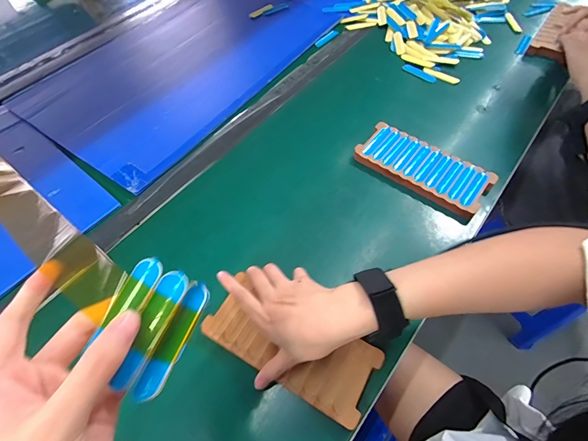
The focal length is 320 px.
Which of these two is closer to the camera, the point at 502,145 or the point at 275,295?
the point at 275,295

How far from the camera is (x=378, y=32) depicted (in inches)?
24.75

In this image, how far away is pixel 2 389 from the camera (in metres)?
0.133

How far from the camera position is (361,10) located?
0.681 m

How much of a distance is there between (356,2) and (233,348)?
75.2 cm

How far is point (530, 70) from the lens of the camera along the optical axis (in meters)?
0.539

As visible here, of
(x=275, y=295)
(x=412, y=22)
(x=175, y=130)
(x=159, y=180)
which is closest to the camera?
(x=275, y=295)

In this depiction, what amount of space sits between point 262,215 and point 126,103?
1.211 feet

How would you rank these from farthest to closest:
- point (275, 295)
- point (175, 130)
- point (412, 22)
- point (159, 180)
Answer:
1. point (412, 22)
2. point (175, 130)
3. point (159, 180)
4. point (275, 295)

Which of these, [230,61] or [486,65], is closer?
[486,65]

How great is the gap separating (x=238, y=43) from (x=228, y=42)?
0.078ft

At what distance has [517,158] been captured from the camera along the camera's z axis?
45.8 cm

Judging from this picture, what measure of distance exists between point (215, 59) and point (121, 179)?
32.6cm

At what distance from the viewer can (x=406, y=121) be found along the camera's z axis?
0.507 metres

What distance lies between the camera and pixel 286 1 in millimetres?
723

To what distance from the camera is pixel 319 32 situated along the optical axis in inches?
25.88

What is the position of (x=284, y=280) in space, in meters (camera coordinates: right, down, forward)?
(-0.010, 0.061, 0.318)

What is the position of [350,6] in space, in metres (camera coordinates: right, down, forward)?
(0.124, -0.472, 0.697)

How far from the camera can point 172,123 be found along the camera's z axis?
1.731ft

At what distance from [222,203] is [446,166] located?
0.314 metres

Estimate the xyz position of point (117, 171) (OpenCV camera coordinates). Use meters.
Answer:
(-0.264, -0.072, 0.473)

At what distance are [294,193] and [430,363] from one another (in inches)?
14.44

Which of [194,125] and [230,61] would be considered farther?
[230,61]
